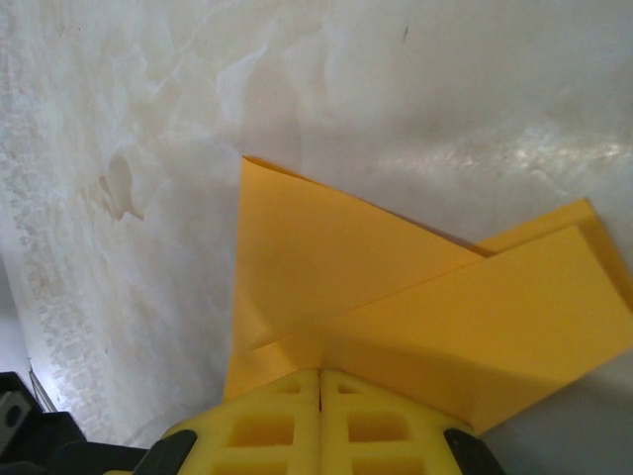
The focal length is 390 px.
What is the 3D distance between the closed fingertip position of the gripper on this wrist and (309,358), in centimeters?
0.7

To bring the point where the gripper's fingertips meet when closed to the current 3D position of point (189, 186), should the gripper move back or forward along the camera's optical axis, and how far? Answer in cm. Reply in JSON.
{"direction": "forward", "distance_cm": 2.6}

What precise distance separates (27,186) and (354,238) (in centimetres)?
33.4

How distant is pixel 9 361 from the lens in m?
0.61

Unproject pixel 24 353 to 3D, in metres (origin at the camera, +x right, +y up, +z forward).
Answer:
(-0.470, -0.180, 0.618)

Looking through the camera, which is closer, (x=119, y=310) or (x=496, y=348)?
(x=496, y=348)

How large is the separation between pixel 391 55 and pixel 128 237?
143mm

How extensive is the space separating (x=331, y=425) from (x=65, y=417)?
11.5 cm

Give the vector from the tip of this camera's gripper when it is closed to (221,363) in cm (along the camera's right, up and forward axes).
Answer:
(-3.3, -0.6, 3.8)

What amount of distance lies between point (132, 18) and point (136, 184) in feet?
0.19

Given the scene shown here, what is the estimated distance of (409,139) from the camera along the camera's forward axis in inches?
2.53

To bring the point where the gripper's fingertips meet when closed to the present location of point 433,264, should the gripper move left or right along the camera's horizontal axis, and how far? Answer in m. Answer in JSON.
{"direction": "right", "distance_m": 0.019}

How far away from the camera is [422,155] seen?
2.49 inches

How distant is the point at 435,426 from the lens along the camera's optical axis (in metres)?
0.06

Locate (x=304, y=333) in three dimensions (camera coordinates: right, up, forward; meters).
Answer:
(-0.003, -0.022, 0.093)

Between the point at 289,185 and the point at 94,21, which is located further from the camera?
the point at 94,21

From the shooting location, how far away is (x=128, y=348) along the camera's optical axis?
0.675ft

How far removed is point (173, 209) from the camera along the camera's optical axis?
0.13 metres

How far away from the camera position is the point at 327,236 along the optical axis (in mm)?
82

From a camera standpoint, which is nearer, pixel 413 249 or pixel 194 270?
pixel 413 249

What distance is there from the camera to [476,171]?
0.06 metres

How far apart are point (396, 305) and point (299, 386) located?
0.090ft

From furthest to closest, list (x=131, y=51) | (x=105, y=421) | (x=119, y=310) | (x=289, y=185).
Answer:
(x=105, y=421) → (x=119, y=310) → (x=131, y=51) → (x=289, y=185)

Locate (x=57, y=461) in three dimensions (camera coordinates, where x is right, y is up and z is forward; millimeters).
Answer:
(-64, -54, 95)

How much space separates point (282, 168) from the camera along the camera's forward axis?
88mm

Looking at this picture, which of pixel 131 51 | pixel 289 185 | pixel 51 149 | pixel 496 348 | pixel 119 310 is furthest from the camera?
pixel 51 149

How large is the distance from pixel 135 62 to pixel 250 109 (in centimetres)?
6.4
